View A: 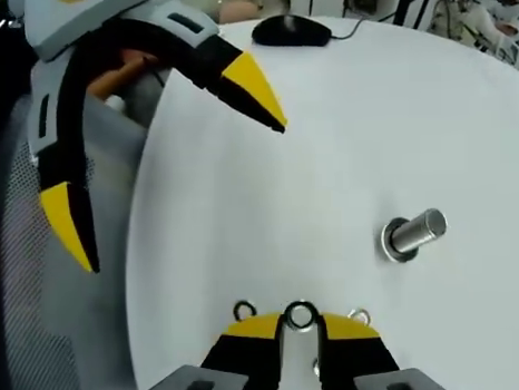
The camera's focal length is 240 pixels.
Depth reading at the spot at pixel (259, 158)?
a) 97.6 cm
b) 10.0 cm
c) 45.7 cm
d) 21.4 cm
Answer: d)
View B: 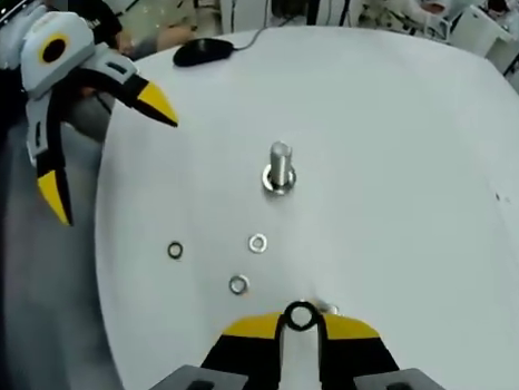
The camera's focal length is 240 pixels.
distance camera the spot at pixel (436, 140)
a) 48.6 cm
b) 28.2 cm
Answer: b)
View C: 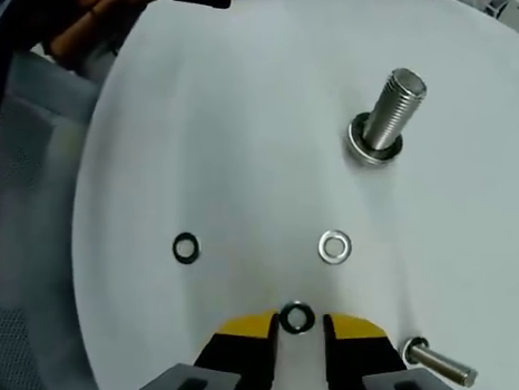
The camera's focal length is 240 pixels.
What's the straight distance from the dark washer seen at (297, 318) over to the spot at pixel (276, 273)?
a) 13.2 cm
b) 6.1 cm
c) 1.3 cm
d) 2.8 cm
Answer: d)
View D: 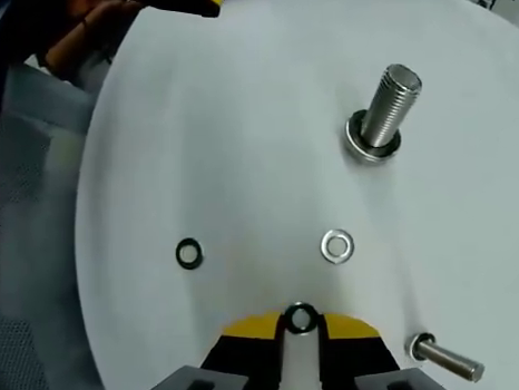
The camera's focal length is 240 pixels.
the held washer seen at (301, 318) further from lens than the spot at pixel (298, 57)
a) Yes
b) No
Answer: b)
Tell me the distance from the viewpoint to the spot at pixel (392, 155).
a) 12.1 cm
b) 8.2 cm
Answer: a)
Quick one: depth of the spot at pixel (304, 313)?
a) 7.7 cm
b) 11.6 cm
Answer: b)
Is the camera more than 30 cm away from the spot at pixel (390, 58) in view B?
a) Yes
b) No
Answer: a)
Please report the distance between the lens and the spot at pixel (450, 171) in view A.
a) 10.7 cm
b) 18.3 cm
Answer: b)
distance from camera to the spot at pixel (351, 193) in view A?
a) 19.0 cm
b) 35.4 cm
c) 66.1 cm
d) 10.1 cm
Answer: a)
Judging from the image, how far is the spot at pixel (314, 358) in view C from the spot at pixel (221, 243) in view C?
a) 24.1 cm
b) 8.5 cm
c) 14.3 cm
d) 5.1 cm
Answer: b)
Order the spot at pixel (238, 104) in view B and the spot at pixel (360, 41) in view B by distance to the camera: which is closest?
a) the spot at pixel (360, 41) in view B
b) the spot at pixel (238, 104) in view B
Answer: b)
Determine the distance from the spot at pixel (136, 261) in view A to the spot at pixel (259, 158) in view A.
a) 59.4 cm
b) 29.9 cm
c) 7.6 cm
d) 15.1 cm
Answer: d)
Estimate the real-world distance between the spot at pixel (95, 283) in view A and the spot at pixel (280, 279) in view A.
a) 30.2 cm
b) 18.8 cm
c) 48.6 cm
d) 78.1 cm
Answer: b)
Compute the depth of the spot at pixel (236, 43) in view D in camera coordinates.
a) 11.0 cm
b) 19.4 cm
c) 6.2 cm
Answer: b)
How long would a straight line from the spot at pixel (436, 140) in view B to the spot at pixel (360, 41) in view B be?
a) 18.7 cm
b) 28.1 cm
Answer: b)
